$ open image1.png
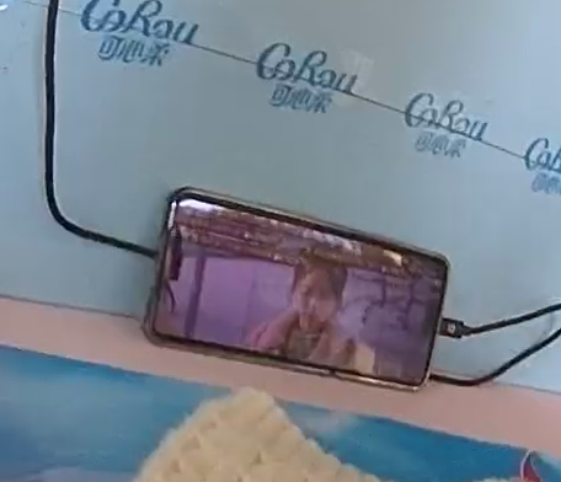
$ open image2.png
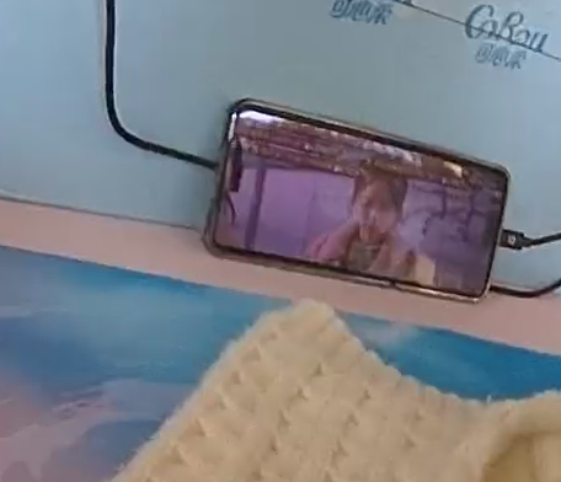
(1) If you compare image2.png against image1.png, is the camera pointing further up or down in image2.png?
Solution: down
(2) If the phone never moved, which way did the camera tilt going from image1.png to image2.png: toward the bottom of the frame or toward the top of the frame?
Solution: toward the bottom of the frame
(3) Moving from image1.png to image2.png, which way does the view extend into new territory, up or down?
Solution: down
